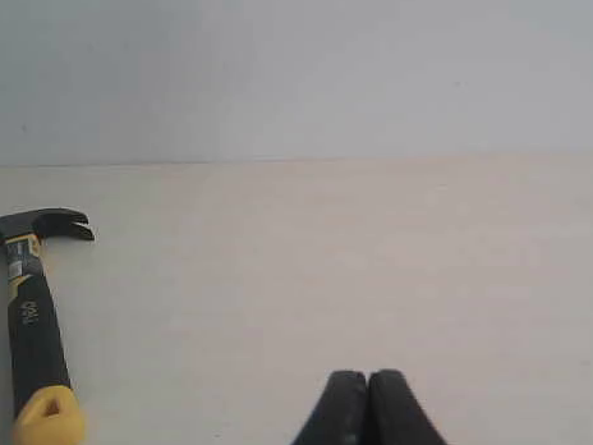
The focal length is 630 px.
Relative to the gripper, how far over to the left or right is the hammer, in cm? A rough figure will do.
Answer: 17 centimetres to the left
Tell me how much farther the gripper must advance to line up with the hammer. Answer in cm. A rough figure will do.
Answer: approximately 19 centimetres
